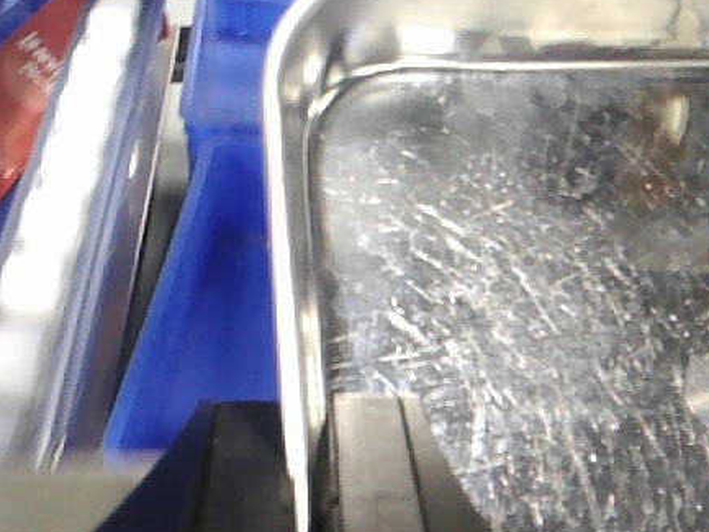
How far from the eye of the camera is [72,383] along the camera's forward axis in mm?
296

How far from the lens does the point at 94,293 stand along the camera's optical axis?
32.1 cm

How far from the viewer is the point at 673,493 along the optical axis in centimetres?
15.5

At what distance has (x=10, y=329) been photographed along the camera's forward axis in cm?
29.9

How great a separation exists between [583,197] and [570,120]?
2.2 cm

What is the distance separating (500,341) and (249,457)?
0.079m

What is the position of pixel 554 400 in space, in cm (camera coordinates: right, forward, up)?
(3.8, 16.2, -2.6)

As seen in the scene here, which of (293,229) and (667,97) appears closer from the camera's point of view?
(293,229)

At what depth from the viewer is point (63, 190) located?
0.342 m

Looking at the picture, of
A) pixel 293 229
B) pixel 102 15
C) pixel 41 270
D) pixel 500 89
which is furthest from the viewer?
pixel 102 15

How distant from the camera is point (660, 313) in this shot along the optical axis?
0.183 m

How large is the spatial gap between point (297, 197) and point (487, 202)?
1.98 inches

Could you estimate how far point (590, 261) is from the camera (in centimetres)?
18.7

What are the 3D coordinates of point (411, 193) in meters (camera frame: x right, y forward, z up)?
(0.013, 0.186, 0.017)

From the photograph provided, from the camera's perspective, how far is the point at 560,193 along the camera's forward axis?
0.634 ft

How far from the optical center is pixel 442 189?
0.187 metres

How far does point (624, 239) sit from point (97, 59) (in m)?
0.311

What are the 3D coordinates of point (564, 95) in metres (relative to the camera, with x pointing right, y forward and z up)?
(0.053, 0.208, 0.043)

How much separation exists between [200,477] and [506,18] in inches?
5.72

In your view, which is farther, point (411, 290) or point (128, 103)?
point (128, 103)

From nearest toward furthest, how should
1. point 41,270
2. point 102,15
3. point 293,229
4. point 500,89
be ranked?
1. point 293,229
2. point 500,89
3. point 41,270
4. point 102,15

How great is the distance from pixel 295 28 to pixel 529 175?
0.065 metres

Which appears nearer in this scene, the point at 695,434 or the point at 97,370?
the point at 695,434
